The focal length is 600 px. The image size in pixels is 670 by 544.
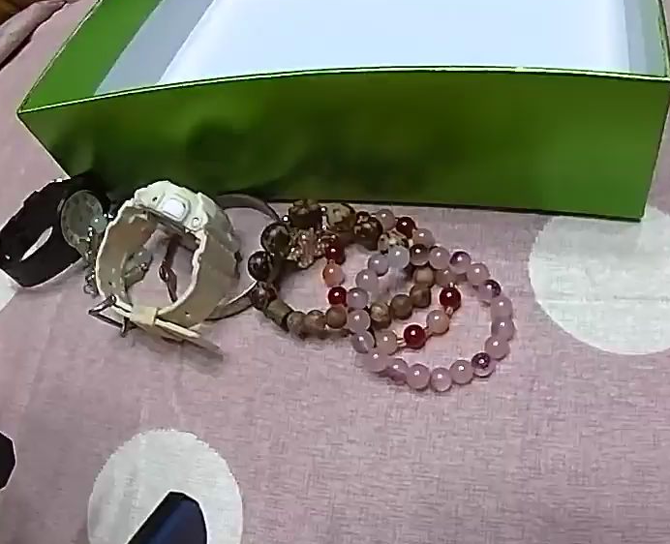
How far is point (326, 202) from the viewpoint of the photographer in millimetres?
261

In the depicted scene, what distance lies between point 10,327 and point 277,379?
0.539 ft

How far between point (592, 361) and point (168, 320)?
0.16 m

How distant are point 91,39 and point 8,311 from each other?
14.9 cm

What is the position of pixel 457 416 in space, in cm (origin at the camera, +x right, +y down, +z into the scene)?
(4.1, 4.9, 19.3)

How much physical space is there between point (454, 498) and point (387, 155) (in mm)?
125

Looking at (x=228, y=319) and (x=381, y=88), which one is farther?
(x=228, y=319)

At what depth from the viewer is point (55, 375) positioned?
0.838ft

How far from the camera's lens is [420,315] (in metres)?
0.22

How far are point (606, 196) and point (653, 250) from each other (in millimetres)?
28

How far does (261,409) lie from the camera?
21.6cm

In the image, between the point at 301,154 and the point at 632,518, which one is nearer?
the point at 632,518

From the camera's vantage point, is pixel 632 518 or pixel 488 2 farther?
pixel 488 2

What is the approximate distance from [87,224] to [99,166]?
1.10 inches

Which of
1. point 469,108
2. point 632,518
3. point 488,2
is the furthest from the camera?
point 488,2

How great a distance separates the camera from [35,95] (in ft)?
0.85

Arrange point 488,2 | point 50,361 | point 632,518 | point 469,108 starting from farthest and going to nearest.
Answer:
point 488,2 → point 50,361 → point 469,108 → point 632,518

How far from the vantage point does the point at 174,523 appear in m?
0.10

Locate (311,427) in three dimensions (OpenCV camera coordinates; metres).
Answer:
(-0.009, 0.054, 0.207)

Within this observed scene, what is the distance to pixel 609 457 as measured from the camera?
170 mm

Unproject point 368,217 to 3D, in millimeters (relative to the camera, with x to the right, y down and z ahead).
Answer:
(13, -22, 235)

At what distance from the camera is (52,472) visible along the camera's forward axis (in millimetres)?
229

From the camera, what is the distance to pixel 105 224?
0.931ft
